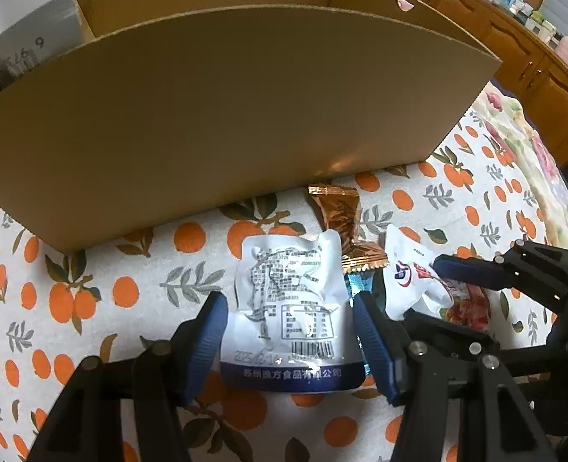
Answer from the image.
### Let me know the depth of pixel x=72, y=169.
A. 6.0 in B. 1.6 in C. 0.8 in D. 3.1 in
D

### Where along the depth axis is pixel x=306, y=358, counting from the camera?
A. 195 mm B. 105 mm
B

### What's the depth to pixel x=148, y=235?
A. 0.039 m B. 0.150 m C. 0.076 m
B

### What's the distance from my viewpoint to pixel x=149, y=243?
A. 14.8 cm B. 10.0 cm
A

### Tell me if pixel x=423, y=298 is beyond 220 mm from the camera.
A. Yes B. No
B

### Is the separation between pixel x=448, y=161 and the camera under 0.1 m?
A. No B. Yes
A

